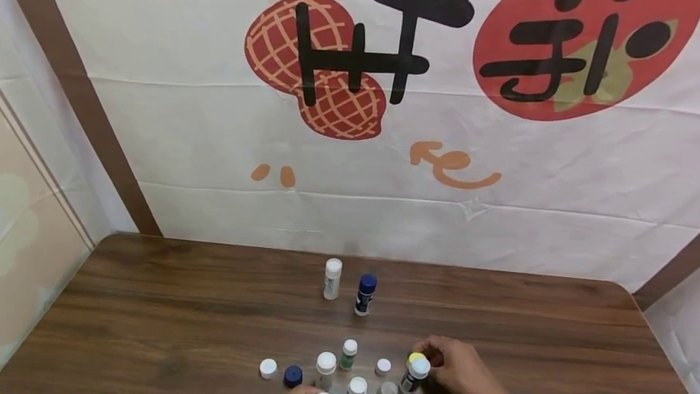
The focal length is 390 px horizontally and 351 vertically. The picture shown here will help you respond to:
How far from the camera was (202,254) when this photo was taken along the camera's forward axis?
0.719 meters

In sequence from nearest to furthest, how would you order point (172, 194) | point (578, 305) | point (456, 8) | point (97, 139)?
1. point (456, 8)
2. point (97, 139)
3. point (172, 194)
4. point (578, 305)

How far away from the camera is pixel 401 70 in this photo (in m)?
0.490

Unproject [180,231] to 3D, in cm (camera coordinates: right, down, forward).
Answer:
(-32.1, 7.2, 71.6)

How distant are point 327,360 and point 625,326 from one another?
531 mm

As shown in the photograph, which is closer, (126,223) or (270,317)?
(270,317)

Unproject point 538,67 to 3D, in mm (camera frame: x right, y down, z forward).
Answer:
(225, -172, 483)

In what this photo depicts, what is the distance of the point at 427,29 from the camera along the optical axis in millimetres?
454

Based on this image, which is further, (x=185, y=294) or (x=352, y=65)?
(x=185, y=294)

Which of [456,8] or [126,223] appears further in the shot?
[126,223]

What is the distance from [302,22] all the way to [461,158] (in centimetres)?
30.0

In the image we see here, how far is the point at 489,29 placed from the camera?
1.487ft

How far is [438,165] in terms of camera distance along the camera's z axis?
59.2 cm

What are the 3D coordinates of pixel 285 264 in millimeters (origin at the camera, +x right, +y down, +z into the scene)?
(-123, 141, 720)

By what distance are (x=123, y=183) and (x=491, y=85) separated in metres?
0.588

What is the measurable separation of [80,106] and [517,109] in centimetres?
59.3

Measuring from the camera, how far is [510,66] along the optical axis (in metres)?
0.484

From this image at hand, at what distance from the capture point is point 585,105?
0.521 m

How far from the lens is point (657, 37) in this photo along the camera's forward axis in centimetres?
46.0

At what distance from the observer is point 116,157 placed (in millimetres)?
587

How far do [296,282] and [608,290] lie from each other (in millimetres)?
586

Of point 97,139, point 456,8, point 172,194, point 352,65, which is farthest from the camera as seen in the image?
point 172,194

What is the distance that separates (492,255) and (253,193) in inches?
17.84
